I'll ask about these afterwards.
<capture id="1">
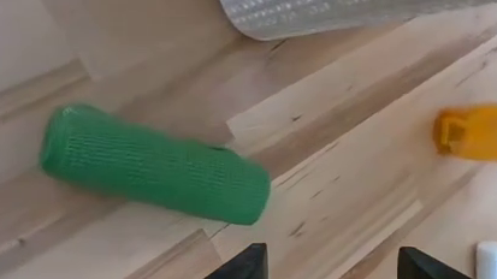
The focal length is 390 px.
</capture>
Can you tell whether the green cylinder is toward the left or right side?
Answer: left
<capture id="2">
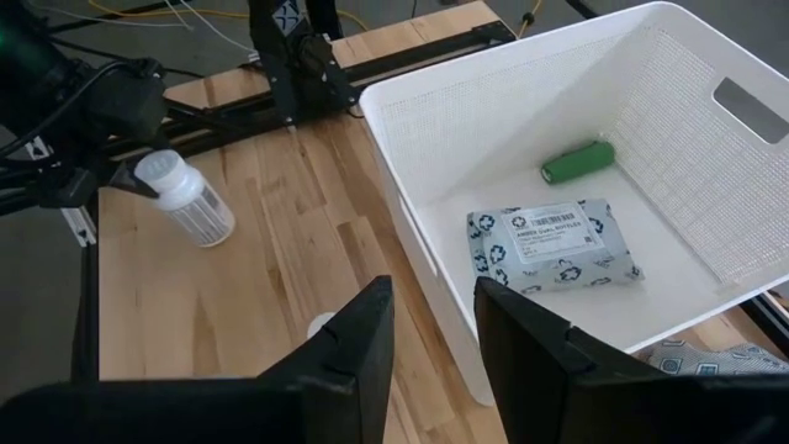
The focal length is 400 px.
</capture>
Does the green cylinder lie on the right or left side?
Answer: right
